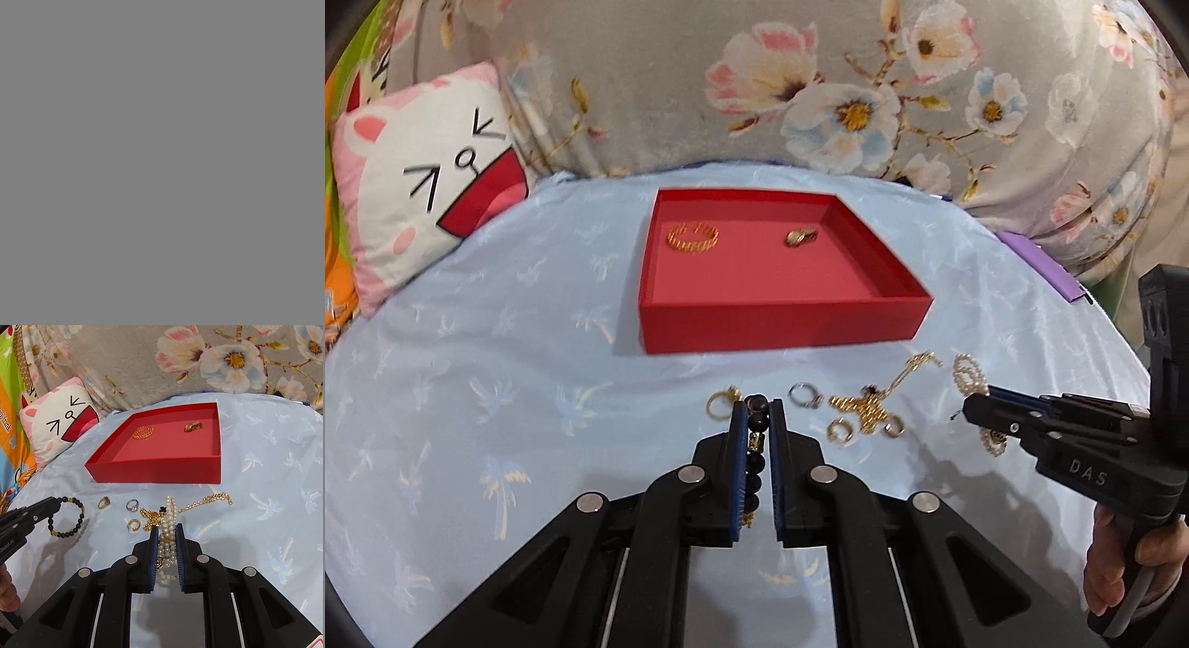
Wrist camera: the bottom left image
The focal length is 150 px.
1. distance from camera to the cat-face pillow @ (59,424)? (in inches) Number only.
19.0
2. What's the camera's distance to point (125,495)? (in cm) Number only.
25.0
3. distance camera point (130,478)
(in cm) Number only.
25.7
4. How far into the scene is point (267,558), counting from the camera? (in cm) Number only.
12.3
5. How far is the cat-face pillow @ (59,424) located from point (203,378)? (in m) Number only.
0.567
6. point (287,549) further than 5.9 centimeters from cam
Yes
